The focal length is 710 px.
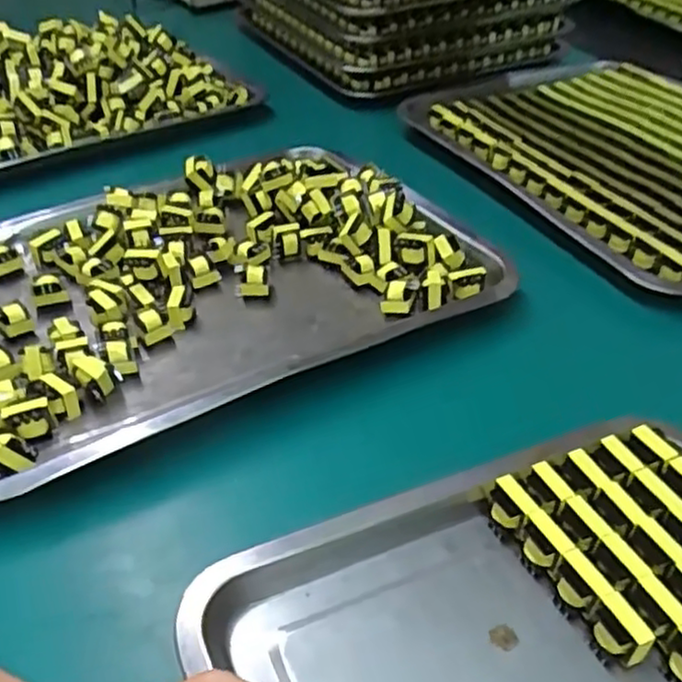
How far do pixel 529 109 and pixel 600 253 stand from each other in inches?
9.10

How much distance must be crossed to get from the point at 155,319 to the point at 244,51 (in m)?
0.699

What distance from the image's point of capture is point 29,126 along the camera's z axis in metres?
0.671

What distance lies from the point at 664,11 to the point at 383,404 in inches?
30.43

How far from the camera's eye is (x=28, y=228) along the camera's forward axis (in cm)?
54.6

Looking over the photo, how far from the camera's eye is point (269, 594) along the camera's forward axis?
0.993ft

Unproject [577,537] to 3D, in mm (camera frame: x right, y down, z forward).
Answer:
(106, 89, 310)

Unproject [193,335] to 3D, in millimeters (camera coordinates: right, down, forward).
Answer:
(-98, -1, 472)

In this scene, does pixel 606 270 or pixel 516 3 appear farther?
pixel 516 3

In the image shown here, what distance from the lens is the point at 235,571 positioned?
30.2 cm

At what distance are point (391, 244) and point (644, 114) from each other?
34.4 centimetres

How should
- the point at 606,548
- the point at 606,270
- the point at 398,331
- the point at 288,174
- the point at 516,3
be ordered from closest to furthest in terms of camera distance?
the point at 606,548 < the point at 398,331 < the point at 606,270 < the point at 288,174 < the point at 516,3

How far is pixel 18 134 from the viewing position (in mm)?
658

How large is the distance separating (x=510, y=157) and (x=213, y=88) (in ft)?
1.087

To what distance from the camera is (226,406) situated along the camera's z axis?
38.2cm

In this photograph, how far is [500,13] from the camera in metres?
0.816

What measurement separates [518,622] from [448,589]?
33mm

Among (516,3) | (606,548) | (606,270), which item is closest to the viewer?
(606,548)

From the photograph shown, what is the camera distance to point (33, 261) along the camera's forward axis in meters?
0.540

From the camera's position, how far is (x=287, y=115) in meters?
0.775

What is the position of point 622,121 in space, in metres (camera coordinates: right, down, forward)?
(0.253, -0.192, 0.684)

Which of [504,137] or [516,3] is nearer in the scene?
[504,137]

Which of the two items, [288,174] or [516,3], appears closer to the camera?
[288,174]
